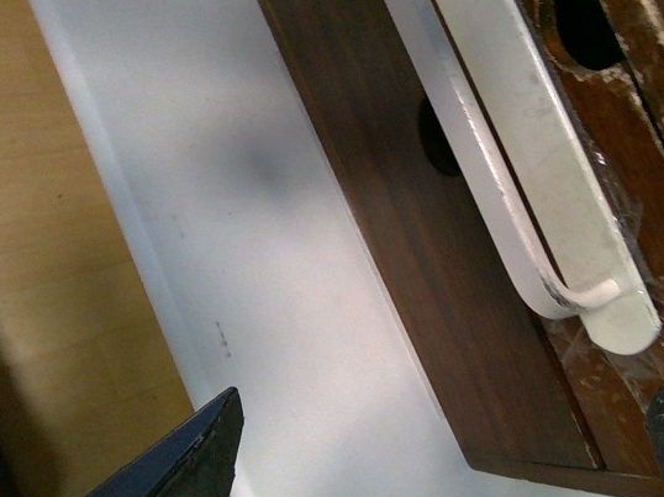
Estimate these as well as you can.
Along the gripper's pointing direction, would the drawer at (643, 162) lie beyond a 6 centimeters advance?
yes

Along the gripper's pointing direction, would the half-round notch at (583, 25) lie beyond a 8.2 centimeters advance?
yes

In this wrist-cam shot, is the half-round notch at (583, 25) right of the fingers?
yes

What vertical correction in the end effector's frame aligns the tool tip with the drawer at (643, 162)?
The gripper's vertical error to the drawer at (643, 162), expressed in its own frame, is 2.9 centimeters up.

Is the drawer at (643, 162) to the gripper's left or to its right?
Looks like right.

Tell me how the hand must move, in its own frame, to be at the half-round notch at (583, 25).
Move 5.4 centimeters right, 6.5 centimeters up and 11.0 centimeters forward.

